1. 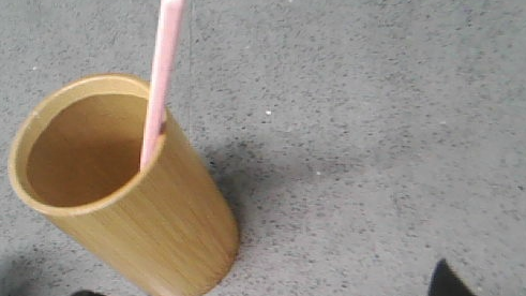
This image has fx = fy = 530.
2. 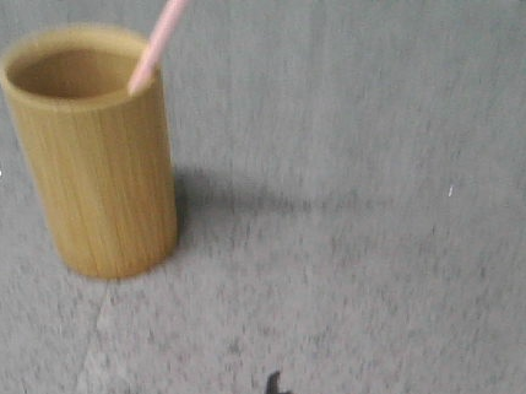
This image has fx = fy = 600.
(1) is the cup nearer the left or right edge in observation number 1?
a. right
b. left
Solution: b. left
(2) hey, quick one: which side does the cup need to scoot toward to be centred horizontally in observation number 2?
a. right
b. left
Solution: a. right
